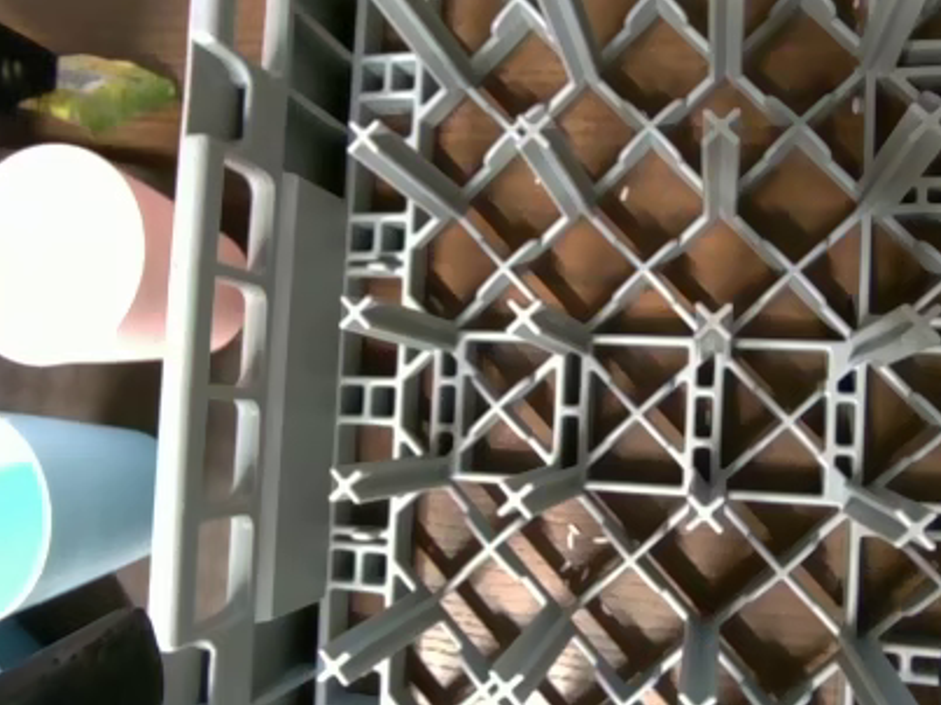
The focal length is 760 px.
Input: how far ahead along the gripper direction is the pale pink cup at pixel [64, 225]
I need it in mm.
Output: 186
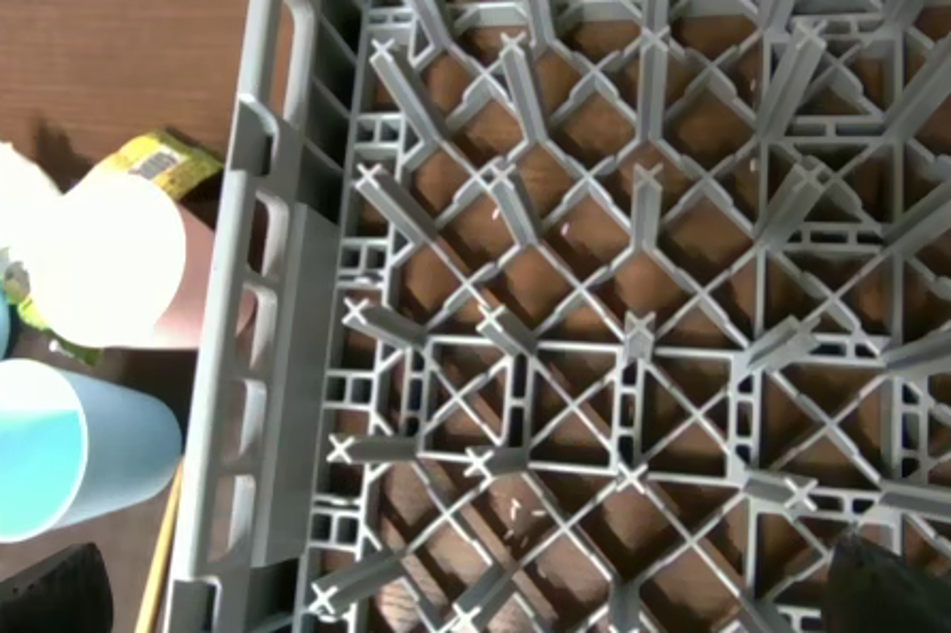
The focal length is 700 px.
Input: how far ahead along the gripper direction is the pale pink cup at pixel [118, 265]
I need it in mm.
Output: 212
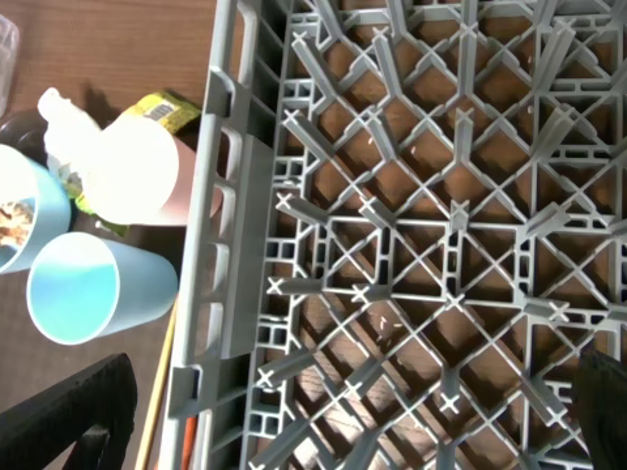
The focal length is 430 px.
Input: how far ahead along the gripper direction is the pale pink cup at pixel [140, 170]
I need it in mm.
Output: 212
